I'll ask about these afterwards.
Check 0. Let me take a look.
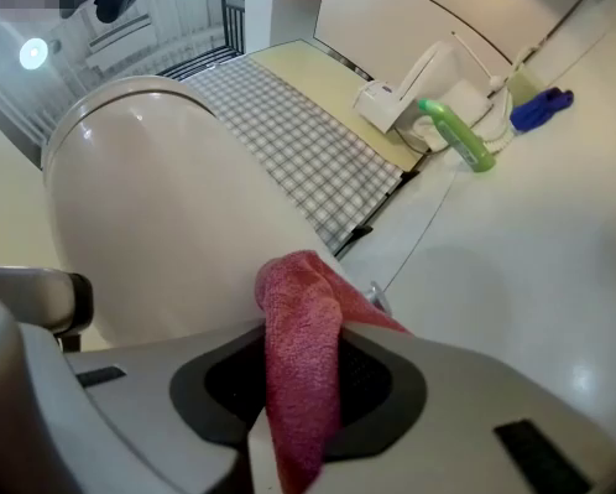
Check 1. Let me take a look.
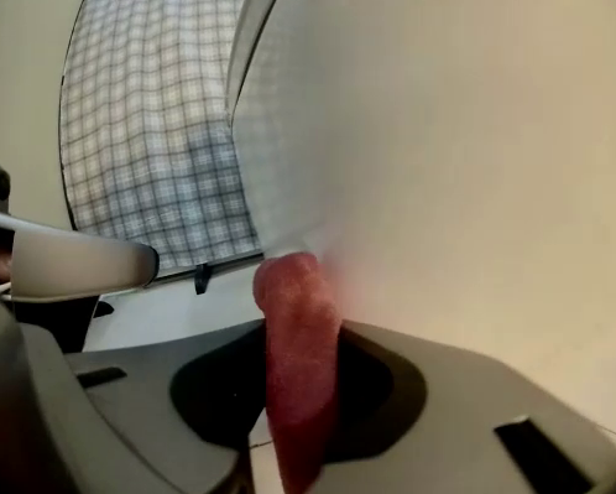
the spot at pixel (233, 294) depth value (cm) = 49.2
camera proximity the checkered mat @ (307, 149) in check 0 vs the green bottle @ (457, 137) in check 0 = green bottle
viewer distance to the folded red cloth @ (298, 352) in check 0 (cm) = 8.9
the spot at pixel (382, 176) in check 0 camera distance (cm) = 104.0
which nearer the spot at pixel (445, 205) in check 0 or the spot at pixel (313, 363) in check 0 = spot at pixel (313, 363) in check 0
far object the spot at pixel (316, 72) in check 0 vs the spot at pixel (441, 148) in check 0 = spot at pixel (316, 72) in check 0
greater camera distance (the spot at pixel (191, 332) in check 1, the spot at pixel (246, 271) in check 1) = spot at pixel (246, 271) in check 1
